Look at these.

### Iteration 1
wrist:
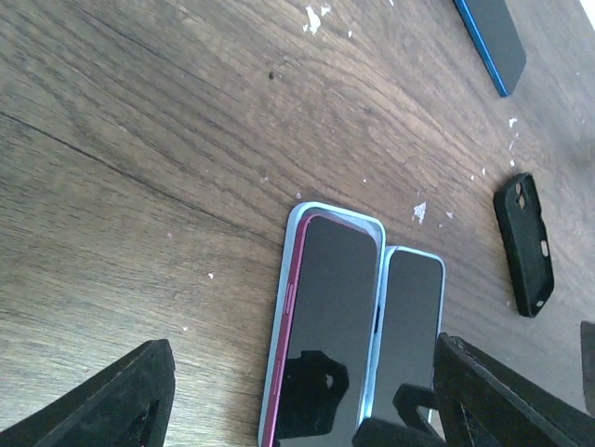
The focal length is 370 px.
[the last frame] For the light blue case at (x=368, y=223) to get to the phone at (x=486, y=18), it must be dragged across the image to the right.
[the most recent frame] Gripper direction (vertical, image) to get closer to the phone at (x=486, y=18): up.

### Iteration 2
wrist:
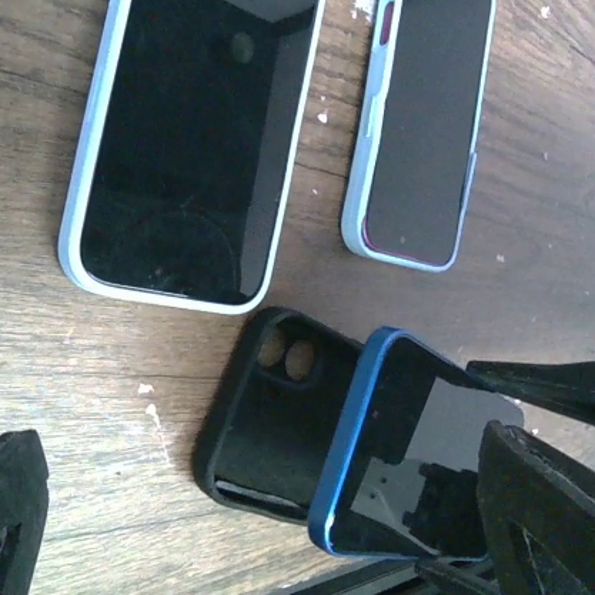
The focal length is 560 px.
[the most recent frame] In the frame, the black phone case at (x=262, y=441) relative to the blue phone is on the left.
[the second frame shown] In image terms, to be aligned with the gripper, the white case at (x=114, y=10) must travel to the right.
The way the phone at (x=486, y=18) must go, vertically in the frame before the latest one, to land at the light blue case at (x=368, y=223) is down.
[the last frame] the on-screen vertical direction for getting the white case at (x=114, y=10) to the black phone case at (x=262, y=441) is down
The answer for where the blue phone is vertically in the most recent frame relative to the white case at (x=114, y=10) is down.
